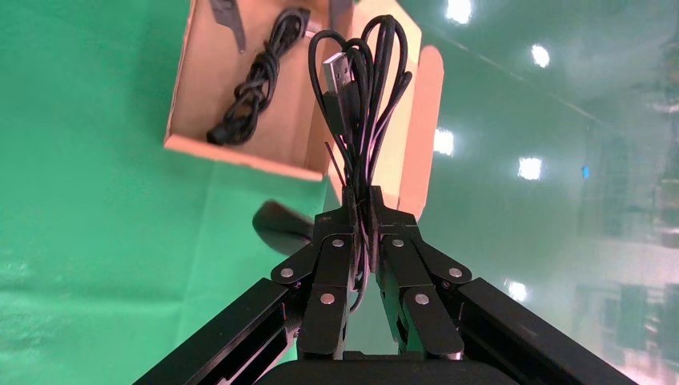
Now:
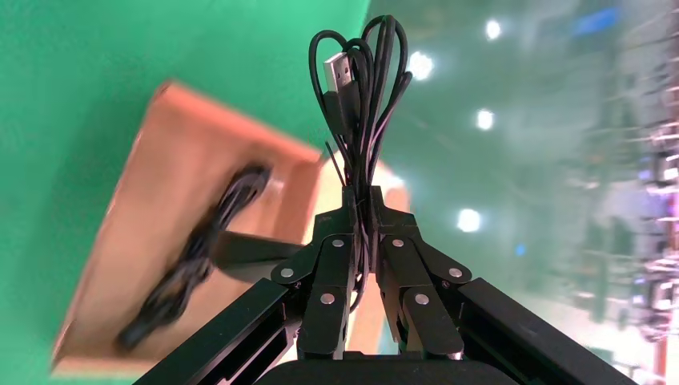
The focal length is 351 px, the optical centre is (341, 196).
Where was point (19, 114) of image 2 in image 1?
out of view
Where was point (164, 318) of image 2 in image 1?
[244, 138]
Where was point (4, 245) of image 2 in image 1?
[128, 71]
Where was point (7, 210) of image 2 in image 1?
[127, 45]
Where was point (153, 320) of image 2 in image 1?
[236, 138]
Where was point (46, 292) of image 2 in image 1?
[160, 110]
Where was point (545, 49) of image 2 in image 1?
out of view
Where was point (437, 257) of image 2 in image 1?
on the gripper
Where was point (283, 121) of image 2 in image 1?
out of view
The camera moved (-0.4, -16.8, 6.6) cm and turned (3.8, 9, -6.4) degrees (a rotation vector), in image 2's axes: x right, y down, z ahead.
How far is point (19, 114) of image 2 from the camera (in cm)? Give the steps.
Same point in image 1: out of view, so can't triangulate
Depth by eye: about 26.5 cm
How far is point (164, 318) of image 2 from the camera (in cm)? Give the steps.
Same point in image 1: (244, 138)
Lens distortion: small
Without the rotation = (244, 138) rotated by (-3.8, -9, 6.4) degrees = (189, 145)
Disparity in y = 145 - 318 = -173 px
Pixels from centre = 145 - 196 = -51 px
Depth = (focal length * move down - pixels from centre * move ahead) / disparity = (351 * (-16.8) - (-51) * 6.6) / (-173) = (-5896.8 - (-336.6)) / (-173) = -5560.2 / (-173) = 32.1 cm
